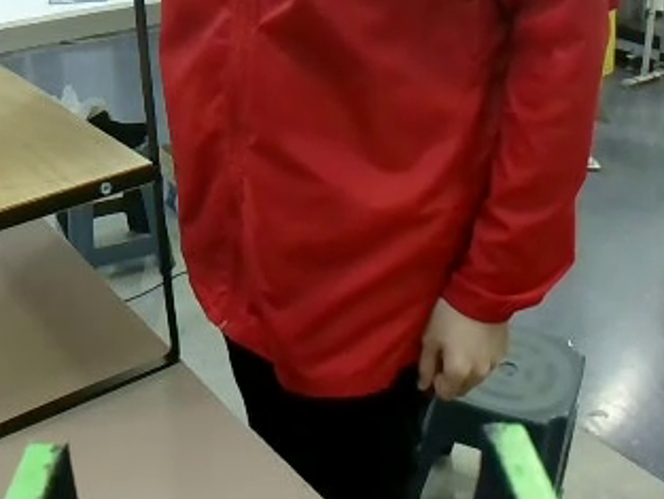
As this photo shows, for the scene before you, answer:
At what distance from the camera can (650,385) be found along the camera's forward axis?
187.7 centimetres

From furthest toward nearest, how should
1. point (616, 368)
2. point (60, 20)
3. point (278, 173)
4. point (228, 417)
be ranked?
point (616, 368) → point (60, 20) → point (278, 173) → point (228, 417)

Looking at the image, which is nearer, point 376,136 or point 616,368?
point 376,136

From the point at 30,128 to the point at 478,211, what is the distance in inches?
13.57

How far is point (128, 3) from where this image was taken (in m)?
1.821

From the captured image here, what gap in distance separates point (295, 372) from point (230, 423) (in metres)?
0.143

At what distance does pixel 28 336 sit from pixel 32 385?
0.067 metres

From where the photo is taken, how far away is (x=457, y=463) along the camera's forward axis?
152.0 centimetres

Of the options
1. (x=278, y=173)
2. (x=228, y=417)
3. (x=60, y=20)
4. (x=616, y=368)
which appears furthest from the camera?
(x=616, y=368)

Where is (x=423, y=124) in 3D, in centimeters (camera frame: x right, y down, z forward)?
(6.6, -8.9, 53.8)

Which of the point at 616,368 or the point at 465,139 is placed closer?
the point at 465,139

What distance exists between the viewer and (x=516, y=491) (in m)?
0.115

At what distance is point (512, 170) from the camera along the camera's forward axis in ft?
1.722

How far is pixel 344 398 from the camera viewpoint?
67.7cm

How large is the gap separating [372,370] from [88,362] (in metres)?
0.232

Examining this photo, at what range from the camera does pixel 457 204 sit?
0.565 metres

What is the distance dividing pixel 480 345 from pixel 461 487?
972 mm

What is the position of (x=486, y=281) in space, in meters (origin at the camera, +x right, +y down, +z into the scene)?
(0.114, 0.023, 0.552)

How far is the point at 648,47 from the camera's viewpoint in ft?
13.769

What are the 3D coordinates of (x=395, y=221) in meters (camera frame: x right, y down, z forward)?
(0.047, -0.020, 0.559)

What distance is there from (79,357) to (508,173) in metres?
0.349

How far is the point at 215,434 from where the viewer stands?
1.640 feet

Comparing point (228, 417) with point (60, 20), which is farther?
point (60, 20)
